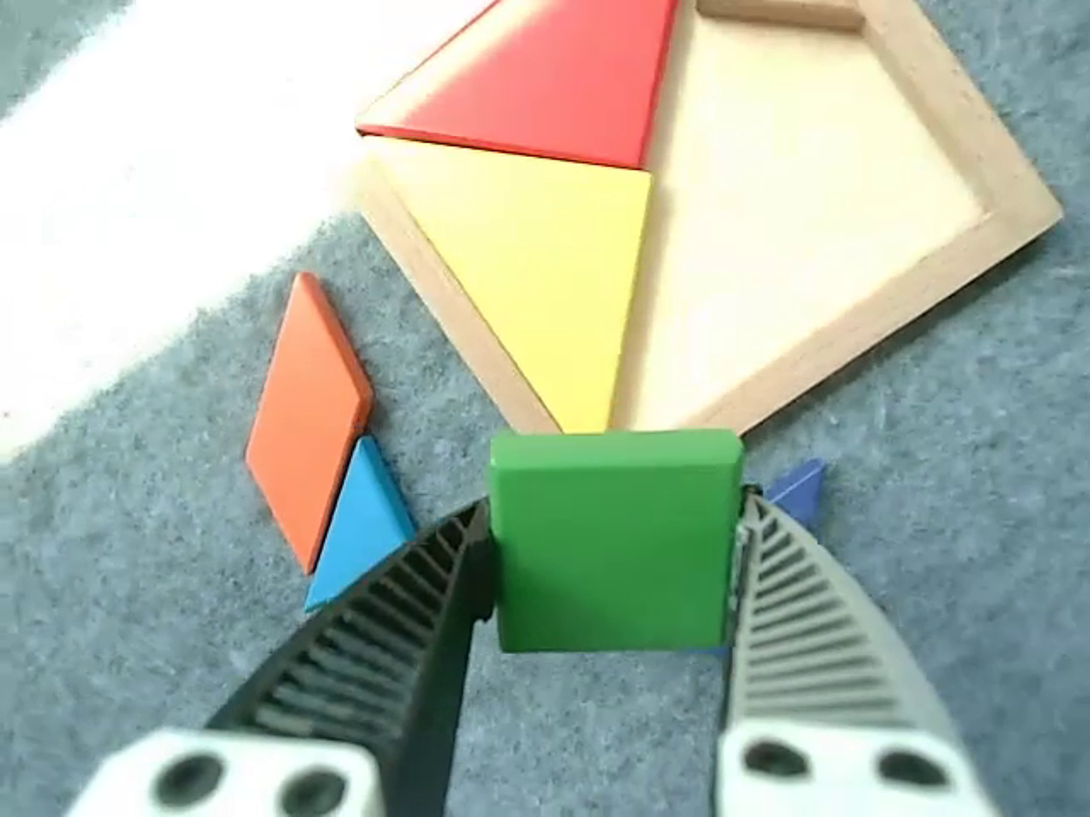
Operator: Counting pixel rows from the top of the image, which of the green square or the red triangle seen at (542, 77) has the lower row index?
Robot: the red triangle
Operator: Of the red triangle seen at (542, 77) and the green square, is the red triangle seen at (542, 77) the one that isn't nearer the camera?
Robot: yes
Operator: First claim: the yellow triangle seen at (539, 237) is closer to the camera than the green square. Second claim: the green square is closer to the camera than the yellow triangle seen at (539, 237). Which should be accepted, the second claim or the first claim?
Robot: the second claim
